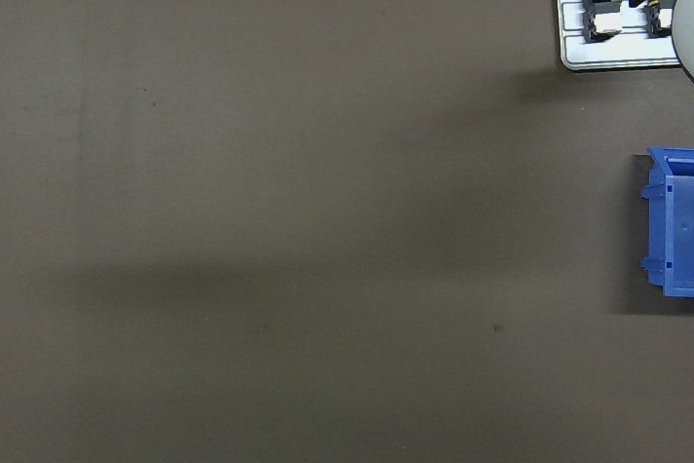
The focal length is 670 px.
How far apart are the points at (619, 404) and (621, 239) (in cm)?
20.6
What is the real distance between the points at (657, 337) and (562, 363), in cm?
12.4
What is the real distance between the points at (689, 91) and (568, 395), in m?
0.417
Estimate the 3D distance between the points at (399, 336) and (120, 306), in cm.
35.1
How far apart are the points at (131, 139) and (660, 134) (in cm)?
67.7
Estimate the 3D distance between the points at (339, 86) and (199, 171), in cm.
21.0
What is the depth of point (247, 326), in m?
0.839
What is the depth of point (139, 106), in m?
0.856
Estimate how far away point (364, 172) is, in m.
0.850
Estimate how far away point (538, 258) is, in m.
0.844
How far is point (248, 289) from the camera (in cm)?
84.2
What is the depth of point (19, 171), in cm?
84.4
